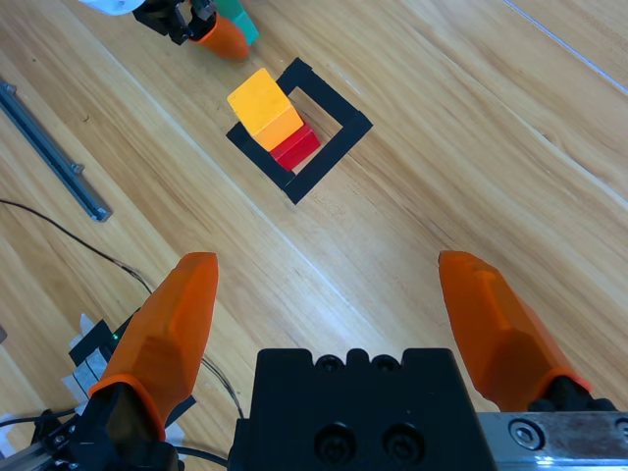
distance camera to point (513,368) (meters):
0.101
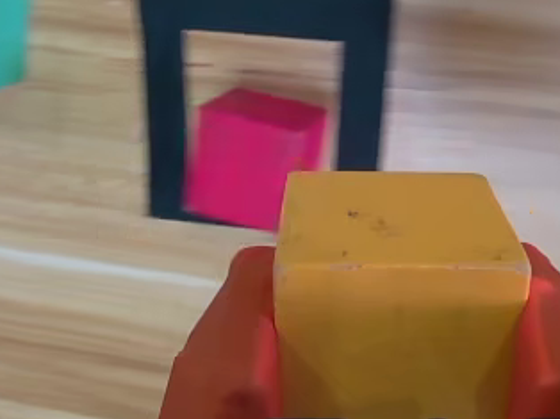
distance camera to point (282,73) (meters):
0.277
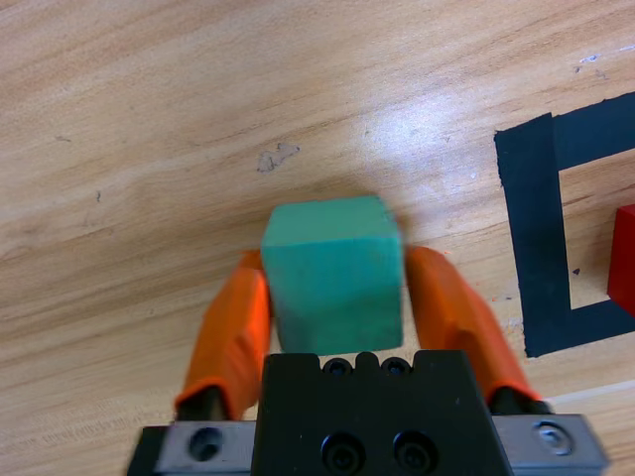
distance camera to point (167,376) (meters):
0.183
